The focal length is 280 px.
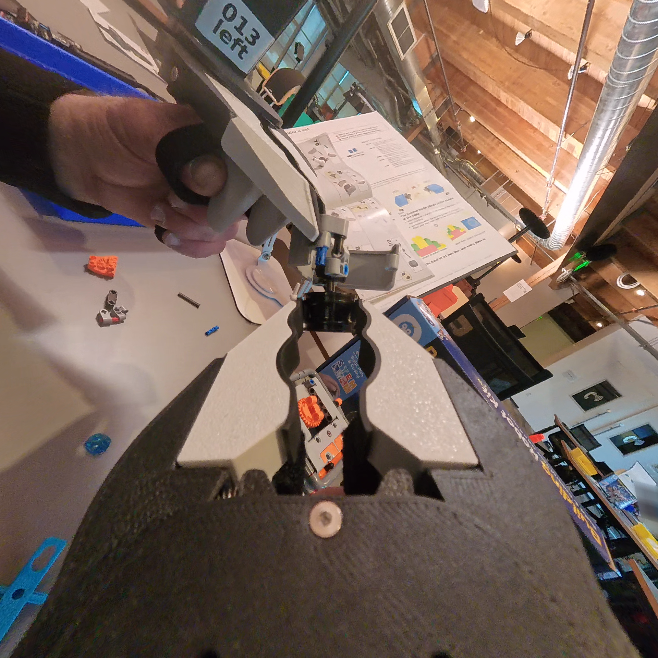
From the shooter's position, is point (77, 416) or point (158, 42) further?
point (77, 416)

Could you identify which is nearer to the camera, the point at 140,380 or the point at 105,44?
the point at 140,380

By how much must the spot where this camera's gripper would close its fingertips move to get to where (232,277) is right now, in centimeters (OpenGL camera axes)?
(-17.3, 7.7, -34.3)

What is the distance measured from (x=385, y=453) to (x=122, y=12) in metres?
1.81

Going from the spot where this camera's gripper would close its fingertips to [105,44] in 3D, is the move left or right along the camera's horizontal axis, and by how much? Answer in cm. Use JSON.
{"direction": "left", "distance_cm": 62.4}

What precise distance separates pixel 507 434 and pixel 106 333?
34.9cm

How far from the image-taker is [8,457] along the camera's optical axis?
18.9cm

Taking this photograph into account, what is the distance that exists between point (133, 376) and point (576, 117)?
535.5cm

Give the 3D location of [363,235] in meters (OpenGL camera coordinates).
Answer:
(0.053, 0.146, -0.430)

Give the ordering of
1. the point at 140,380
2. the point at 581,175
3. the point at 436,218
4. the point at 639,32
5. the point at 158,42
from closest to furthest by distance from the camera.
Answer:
the point at 158,42
the point at 140,380
the point at 436,218
the point at 639,32
the point at 581,175

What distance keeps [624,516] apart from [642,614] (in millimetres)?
2083

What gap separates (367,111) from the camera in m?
2.05

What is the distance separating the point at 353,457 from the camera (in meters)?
0.26

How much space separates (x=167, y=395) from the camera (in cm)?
29.1

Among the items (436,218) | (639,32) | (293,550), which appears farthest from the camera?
(639,32)

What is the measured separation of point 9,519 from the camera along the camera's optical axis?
0.17 meters

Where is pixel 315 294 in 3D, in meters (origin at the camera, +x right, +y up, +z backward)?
(-0.007, 0.017, -0.140)

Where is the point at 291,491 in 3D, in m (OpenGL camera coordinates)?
(-0.030, -0.130, -0.220)

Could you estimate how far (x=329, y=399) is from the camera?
0.29 metres

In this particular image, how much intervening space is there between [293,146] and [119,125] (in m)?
0.10

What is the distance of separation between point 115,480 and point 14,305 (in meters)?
0.30

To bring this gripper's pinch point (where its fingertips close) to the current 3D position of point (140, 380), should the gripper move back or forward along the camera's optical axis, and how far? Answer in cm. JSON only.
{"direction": "forward", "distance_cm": 12.8}

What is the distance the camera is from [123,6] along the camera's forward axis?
45.27 inches

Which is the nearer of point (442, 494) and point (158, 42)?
point (442, 494)

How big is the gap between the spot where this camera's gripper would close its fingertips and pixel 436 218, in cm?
41.3

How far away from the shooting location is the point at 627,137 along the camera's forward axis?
2.93 meters

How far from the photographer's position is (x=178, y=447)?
0.214 ft
